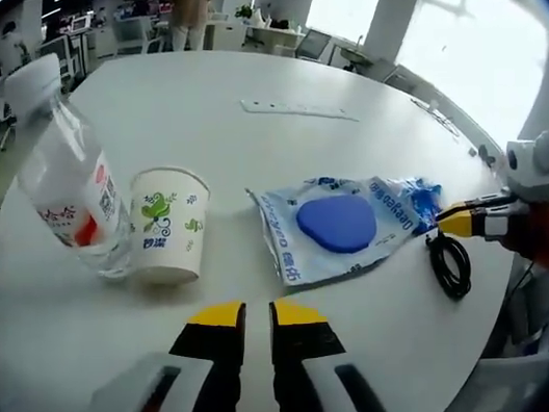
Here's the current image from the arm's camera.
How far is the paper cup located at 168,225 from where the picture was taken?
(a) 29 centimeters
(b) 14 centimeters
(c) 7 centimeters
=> (b)
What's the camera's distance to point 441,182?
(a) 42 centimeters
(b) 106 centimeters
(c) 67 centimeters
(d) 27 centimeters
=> (a)
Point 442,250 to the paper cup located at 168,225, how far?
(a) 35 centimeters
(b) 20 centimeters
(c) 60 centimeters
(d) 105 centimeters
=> (a)
